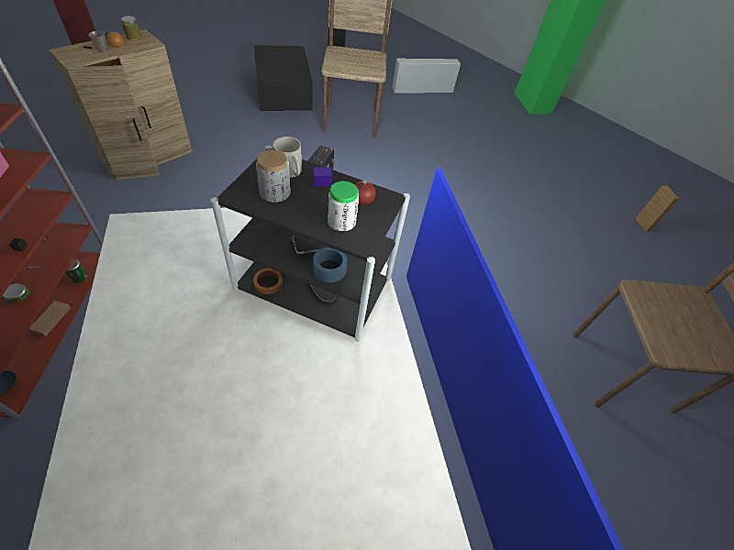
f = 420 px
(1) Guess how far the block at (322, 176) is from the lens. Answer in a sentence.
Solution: In this image, the depth of the block at (322, 176) is roughly 4.0 ft.
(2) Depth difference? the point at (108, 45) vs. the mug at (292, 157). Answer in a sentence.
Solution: How much farther the point at (108, 45) is than the mug at (292, 157) from the camera: 3.5 ft.
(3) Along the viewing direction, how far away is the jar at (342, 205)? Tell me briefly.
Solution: The depth at the jar at (342, 205) is 3.5 ft.
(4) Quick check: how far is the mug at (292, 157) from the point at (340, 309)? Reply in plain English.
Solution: Straight-line distance, the mug at (292, 157) to the point at (340, 309): 1.8 ft.
